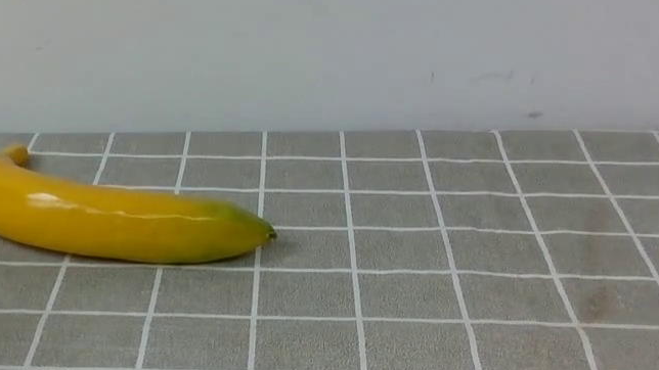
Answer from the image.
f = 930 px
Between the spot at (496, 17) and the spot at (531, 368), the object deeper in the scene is the spot at (496, 17).
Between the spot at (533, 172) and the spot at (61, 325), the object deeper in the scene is the spot at (533, 172).
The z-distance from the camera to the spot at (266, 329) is 16in.
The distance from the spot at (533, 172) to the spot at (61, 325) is 11in.
